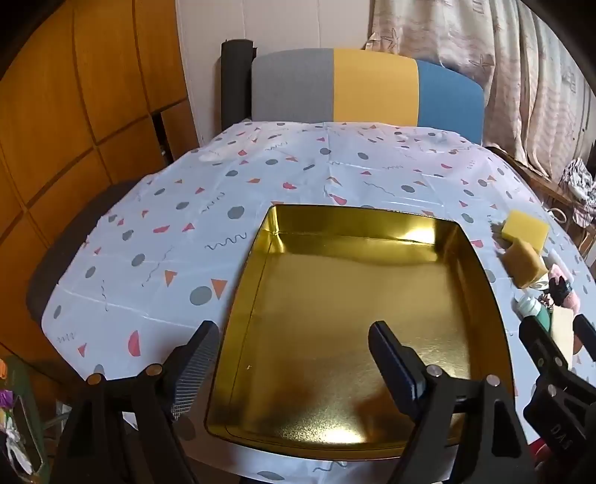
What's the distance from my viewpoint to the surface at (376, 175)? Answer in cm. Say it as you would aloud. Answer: forty-seven centimetres
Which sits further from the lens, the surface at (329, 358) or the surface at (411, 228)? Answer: the surface at (411, 228)
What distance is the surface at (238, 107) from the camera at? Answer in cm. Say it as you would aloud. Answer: ninety-four centimetres
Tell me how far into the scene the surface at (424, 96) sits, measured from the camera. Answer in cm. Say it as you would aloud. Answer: sixty-eight centimetres
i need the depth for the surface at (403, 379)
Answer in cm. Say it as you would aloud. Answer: seven centimetres
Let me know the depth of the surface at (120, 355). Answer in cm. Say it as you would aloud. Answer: twenty-one centimetres
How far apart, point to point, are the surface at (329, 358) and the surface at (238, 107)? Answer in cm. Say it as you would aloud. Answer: one hundred eighteen centimetres
